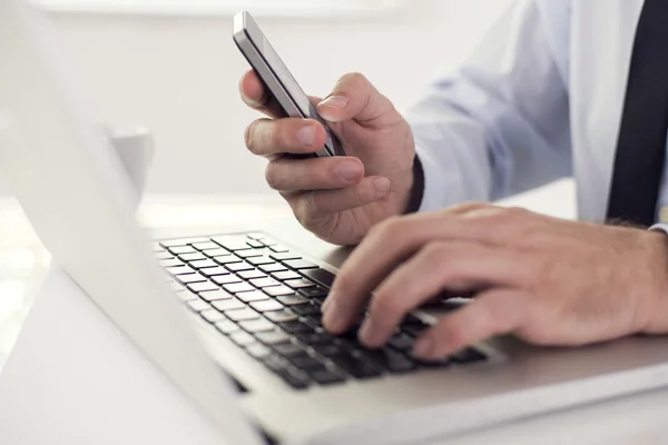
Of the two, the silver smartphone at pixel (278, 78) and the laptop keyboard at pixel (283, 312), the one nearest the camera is the laptop keyboard.
